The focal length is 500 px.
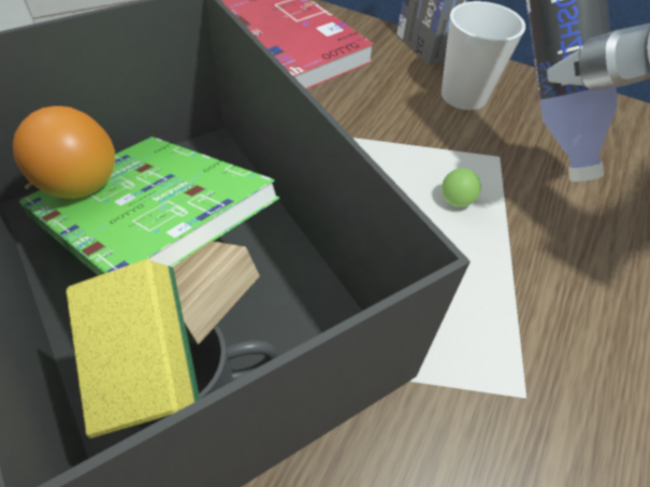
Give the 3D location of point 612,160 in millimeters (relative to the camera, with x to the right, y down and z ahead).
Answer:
(356, -102, 618)

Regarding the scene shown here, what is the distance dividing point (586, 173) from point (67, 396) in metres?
0.498

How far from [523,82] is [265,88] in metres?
0.434

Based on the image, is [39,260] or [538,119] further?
[538,119]

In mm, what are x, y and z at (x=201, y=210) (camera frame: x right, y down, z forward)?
(-94, -25, 384)

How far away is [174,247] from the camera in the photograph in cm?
36.0

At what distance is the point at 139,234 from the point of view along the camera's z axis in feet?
1.221

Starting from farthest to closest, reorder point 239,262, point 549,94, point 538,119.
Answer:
point 538,119, point 549,94, point 239,262

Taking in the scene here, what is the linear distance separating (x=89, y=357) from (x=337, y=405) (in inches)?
6.64

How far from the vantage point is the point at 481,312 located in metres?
0.475

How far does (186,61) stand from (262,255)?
0.719ft

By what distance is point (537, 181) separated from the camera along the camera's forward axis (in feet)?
1.934

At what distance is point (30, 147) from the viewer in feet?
1.288

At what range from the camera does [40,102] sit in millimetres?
477

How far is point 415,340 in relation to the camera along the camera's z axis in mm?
351

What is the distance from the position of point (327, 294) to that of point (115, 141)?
288 millimetres

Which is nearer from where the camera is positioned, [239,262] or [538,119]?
[239,262]

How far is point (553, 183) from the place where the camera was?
0.588m

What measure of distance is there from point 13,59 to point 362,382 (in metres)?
0.401

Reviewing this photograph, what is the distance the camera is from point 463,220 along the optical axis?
1.789 feet

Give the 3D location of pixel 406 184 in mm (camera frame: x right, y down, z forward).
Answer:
(94, -67, 576)

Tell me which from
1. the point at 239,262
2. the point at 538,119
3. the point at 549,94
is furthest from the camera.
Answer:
the point at 538,119
